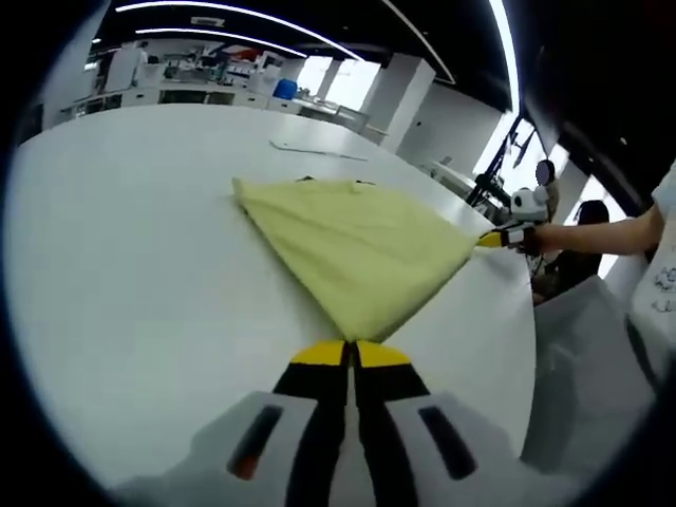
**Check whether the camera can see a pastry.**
no

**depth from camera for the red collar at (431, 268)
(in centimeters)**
There isn't a red collar in this view.

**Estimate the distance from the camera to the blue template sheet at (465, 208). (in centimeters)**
I can't see the blue template sheet here.

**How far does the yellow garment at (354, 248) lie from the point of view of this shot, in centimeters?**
Along the camera's viewing axis, the yellow garment at (354, 248) is 21.7cm out.

